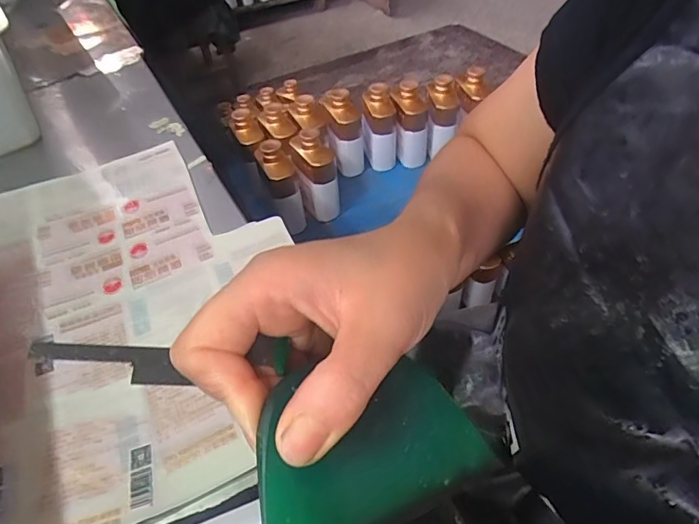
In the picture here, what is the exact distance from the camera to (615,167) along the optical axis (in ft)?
0.667

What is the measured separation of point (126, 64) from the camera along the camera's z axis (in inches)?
28.26

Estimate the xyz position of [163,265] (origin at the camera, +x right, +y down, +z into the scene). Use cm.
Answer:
(-16.7, 0.3, 41.9)

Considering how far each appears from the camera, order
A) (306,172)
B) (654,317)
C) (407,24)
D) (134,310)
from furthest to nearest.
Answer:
(407,24) → (306,172) → (134,310) → (654,317)

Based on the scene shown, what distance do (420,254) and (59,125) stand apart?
628 millimetres

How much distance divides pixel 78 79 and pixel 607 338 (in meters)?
0.784

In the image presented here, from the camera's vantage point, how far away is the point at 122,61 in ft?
2.366

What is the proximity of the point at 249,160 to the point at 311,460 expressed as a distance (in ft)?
2.859

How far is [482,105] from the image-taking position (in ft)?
1.105

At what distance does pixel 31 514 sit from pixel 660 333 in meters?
0.352

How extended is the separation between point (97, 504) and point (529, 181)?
0.338m

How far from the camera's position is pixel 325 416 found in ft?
0.481

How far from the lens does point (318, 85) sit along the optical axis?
177.1 cm

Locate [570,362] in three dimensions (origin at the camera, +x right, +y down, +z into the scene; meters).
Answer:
(0.098, 0.045, 0.209)

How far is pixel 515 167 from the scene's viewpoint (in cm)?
30.8

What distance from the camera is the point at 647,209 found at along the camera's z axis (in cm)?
18.3

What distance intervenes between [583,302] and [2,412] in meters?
0.381

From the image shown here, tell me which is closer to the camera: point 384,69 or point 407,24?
point 384,69

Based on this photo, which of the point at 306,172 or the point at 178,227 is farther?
the point at 306,172

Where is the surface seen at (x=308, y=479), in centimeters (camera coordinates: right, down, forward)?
(-1.3, 6.7, 14.3)

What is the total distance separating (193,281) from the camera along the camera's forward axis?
40.4 centimetres

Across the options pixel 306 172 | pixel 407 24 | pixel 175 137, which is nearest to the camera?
pixel 175 137

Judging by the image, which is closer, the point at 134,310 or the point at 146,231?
the point at 134,310
